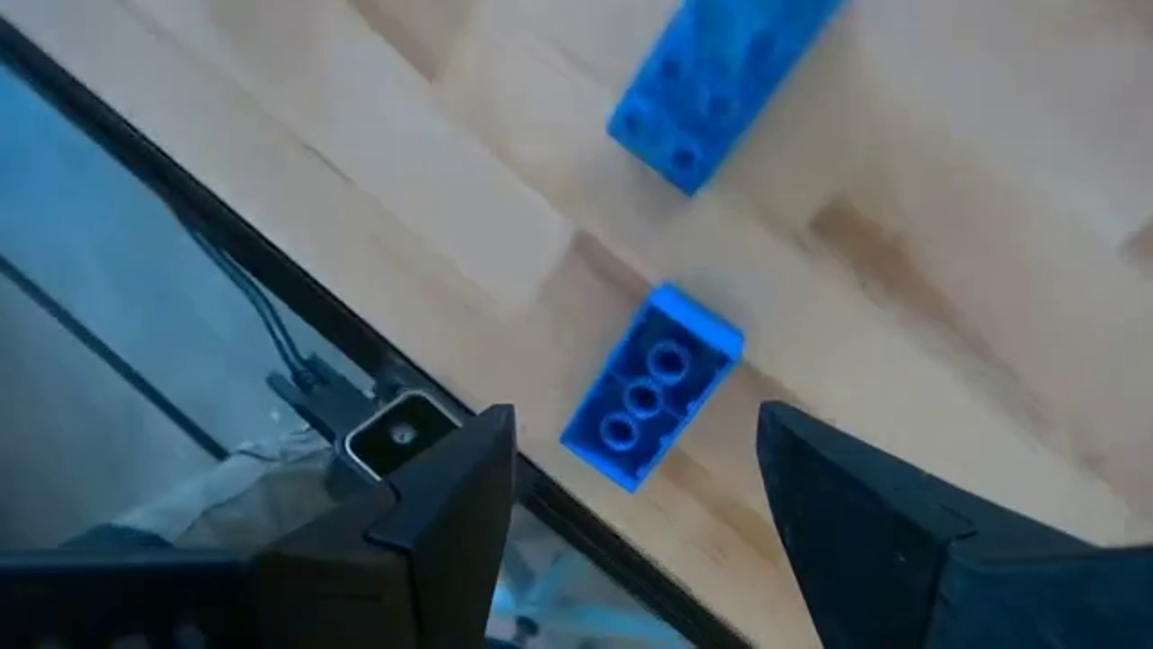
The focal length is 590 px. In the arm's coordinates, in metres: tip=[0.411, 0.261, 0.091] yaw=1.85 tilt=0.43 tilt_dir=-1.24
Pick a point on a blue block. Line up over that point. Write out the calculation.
Blue block: pixel (674, 357)
Spot straight below the gripper: (739, 289)
Gap right in the picture ~ -0.015 m
Gap up in the picture ~ -0.020 m
Picture right, in the arm's axes = (cos(yaw), sin(yaw)) = (cos(1.85), sin(1.85)) = (-0.276, 0.961)
Picture up, in the arm's axes = (-sin(yaw), cos(yaw)) = (-0.961, -0.276)
Move = gap right * picture right + gap up * picture up = -0.015 * (-0.276, 0.961) + (-0.020) * (-0.961, -0.276) = (0.023, -0.009) m
Goal = tip + move = (0.411, 0.261) + (0.023, -0.009) = (0.434, 0.252) m
Distance to move = sqrt(0.023**2 + (-0.009)**2) = 0.025 m
Lined up before the move (within 0.02 m)? 0.025 >= 0.02, so no
